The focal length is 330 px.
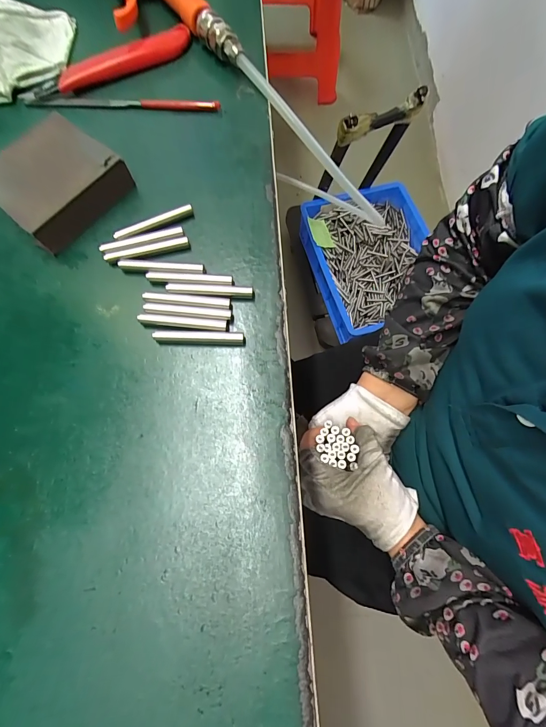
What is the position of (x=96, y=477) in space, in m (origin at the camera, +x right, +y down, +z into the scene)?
(-0.103, 0.067, 0.193)

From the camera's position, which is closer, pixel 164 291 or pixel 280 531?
pixel 280 531

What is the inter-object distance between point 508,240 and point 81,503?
33.0 cm

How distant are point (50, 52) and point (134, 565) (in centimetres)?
40.2

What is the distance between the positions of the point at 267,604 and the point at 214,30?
0.409 m

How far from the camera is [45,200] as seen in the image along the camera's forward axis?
8.57 inches

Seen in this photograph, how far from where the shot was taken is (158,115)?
270 millimetres

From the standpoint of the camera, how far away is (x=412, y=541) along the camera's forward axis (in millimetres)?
263

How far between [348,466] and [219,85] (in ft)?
1.148

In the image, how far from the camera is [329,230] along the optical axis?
0.923 metres

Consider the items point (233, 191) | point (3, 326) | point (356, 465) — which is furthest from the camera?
point (356, 465)

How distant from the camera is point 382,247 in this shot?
37.17 inches

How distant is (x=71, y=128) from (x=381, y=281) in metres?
0.824

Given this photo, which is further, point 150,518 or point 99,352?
point 99,352

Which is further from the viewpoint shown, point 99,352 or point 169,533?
point 99,352

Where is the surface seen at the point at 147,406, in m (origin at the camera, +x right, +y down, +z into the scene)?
(-0.078, 0.027, 0.204)

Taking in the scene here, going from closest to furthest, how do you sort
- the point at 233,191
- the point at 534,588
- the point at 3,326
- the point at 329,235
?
the point at 534,588 < the point at 3,326 < the point at 233,191 < the point at 329,235

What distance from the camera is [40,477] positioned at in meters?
0.193

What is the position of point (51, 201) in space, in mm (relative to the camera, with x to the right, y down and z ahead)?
(-146, -107, 218)

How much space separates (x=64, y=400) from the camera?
0.673 feet

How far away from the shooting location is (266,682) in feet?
0.545

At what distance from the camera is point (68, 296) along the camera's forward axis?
226mm
